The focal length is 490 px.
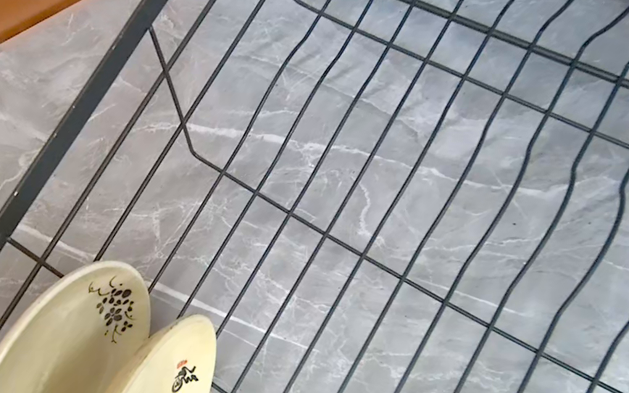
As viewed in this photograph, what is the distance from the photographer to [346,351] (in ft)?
1.081

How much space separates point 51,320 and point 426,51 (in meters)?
0.321

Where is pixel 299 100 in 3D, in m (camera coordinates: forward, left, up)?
(0.389, 0.015, 0.065)

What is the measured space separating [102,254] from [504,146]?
0.927 ft

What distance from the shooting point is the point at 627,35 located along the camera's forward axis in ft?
1.416

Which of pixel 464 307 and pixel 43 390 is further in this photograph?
pixel 464 307

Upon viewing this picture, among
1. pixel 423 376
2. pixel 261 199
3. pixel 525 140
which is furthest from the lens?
pixel 525 140

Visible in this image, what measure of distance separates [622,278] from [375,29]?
0.220 meters

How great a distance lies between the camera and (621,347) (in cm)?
35.4

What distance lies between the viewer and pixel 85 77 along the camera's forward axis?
0.380 meters

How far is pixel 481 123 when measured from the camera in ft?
1.299

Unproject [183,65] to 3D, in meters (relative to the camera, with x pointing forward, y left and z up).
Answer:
(0.392, 0.104, 0.098)

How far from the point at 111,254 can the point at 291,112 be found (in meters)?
0.166

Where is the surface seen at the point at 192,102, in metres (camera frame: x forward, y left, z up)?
(0.381, 0.095, 0.069)

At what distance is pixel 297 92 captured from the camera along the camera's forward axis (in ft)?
1.283

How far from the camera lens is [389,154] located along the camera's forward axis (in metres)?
0.381

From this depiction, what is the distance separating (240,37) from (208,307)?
0.654 feet

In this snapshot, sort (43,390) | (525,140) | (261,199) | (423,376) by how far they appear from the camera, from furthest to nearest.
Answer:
(525,140) > (261,199) > (423,376) > (43,390)

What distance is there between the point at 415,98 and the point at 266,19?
126 millimetres

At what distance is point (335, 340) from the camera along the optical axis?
0.331 m

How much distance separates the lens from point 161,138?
0.368 meters

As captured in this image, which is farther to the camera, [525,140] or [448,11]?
[448,11]
